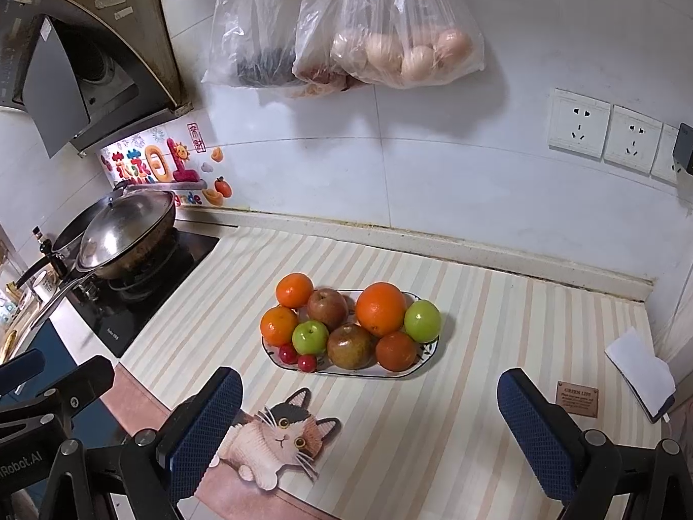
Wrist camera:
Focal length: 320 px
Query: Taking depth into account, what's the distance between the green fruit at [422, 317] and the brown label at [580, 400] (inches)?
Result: About 11 inches.
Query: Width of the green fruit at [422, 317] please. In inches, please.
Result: 2 inches
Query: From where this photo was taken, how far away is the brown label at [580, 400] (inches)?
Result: It's about 14 inches away.
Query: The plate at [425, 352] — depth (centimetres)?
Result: Looks like 43 centimetres.
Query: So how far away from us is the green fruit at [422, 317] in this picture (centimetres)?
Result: 42 centimetres, roughly.
